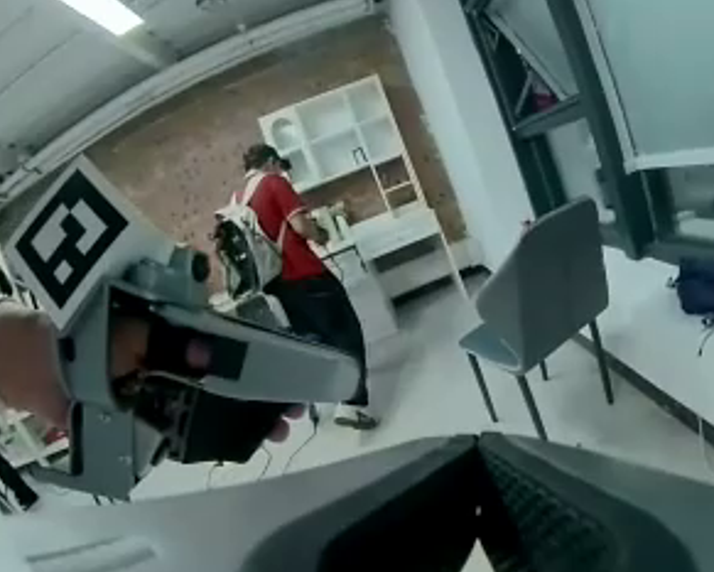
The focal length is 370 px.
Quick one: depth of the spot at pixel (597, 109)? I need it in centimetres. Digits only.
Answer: 92.4
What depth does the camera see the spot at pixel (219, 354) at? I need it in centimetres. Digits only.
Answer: 16.6
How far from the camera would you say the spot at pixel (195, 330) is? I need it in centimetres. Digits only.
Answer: 16.5
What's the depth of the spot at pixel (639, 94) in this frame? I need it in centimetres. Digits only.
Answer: 78.2
